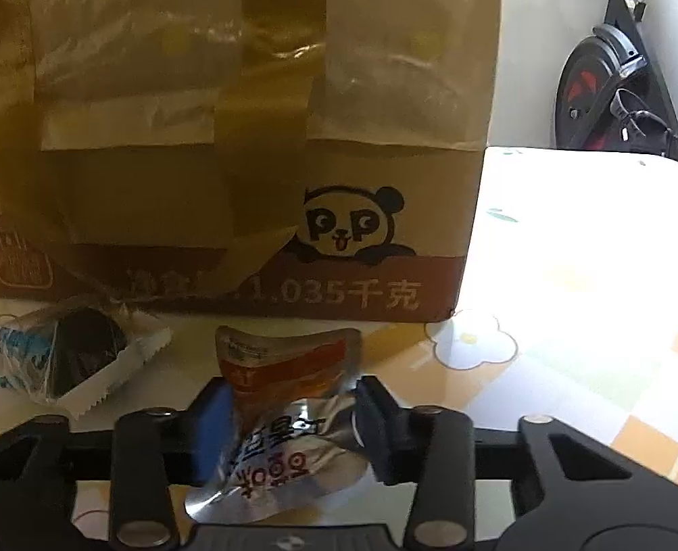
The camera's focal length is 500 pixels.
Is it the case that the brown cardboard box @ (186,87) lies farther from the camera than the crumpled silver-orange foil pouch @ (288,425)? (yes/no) yes
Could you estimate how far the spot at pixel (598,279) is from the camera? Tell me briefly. The range from the camera to the spot at pixel (598,279) is 255 mm.
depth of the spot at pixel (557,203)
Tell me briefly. The spot at pixel (557,203) appears at a camera distance of 334 mm.
